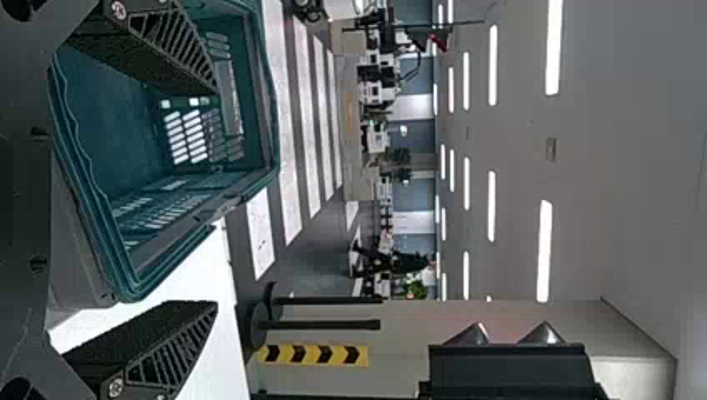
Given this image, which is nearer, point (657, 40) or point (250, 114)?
point (250, 114)

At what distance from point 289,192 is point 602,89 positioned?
280.9 cm

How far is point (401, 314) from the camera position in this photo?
117.64 inches

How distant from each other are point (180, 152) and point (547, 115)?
14.127ft

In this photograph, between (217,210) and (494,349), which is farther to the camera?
(494,349)

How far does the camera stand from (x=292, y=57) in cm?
371.6

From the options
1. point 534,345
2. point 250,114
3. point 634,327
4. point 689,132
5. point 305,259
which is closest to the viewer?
point 250,114

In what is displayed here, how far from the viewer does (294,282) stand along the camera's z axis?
354.9 cm

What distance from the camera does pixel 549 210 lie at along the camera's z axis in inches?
156.40

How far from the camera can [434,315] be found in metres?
2.943

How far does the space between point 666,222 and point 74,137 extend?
2.973m

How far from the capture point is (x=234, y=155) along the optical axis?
470mm

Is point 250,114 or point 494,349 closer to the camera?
point 250,114

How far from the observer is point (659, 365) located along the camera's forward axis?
7.314ft

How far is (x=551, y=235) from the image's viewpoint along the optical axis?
12.954 ft

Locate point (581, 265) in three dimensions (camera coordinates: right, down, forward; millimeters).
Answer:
(2101, 626, 3317)

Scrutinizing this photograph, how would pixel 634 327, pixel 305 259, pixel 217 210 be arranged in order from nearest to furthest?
pixel 217 210
pixel 634 327
pixel 305 259

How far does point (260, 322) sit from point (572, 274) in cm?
294.0

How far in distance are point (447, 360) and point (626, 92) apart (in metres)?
2.360

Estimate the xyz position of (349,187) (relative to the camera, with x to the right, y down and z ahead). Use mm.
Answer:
(-82, -206, 6890)

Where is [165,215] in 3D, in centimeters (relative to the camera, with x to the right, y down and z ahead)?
(-16.9, 1.6, 32.4)

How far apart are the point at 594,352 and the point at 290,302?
84.57 inches

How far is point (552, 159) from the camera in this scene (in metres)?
3.866
